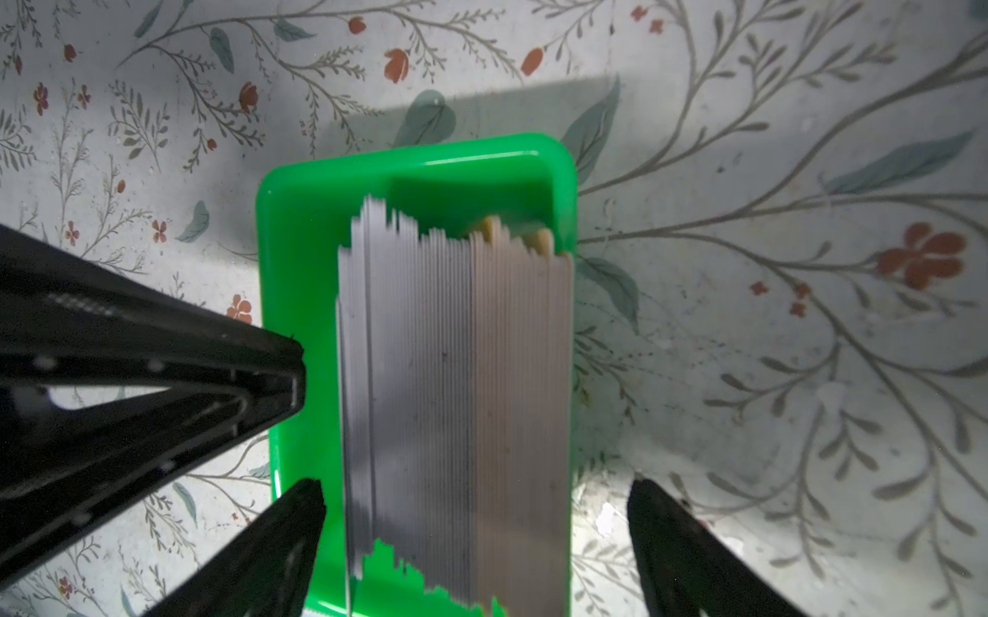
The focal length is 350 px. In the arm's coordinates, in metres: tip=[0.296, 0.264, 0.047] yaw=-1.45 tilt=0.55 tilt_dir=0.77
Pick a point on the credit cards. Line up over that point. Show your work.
Credit cards: pixel (454, 400)
Spot straight below the gripper: (473, 499)
Offset right in the picture ≈ 0.001 m
Offset up in the picture ≈ 0.029 m
Picture right, in the arm's axes = (cos(yaw), sin(yaw)) = (cos(-1.45), sin(-1.45)) = (0.121, -0.993)
Picture up, in the arm's axes = (-sin(yaw), cos(yaw)) = (0.993, 0.121)
Move = offset right × picture right + offset up × picture up = 0.001 × (0.121, -0.993) + 0.029 × (0.993, 0.121) = (0.029, 0.003) m
Goal = tip + move = (0.296, 0.264) + (0.029, 0.003) = (0.325, 0.267) m
Distance to move = √(0.029² + 0.003²) = 0.029 m
Already lined up (within 0.02 m)? 0.029 ≥ 0.02, so no
